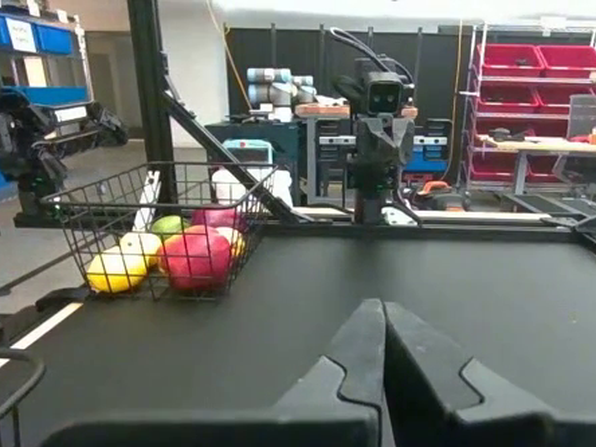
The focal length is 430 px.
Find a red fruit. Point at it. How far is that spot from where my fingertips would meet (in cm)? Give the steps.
Where the fingertips would meet: pixel (388, 318), depth ≈ 10.9 cm
Red fruit: pixel (195, 253), depth ≈ 51.2 cm
Ahead = object depth - fingertip depth = 51.2 - 10.9 = 40.3 cm
Right of the fingertips ≈ -18.9 cm
Down from the fingertips ≈ -0.8 cm
Total distance = √(ahead² + right² + down²) = √(40.3² + (-18.9)² + (-0.8)²) = 44.5 cm
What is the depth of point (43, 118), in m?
0.56
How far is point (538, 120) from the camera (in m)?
4.15
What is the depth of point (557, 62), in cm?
413.0
